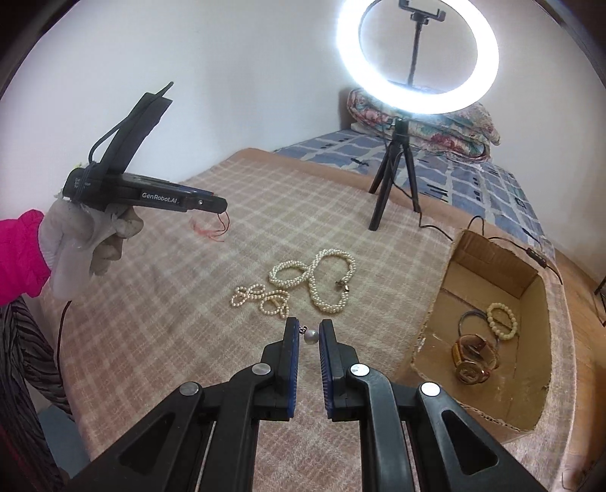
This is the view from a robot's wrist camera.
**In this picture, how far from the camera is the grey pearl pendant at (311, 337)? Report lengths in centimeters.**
12.7 centimeters

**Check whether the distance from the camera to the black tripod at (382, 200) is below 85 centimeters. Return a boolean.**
true

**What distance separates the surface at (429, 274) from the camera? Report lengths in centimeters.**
30.7 centimeters

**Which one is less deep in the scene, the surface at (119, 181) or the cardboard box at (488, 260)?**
the surface at (119, 181)

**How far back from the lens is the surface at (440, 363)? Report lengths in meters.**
0.203 meters

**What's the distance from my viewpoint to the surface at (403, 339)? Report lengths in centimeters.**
23.5 centimeters

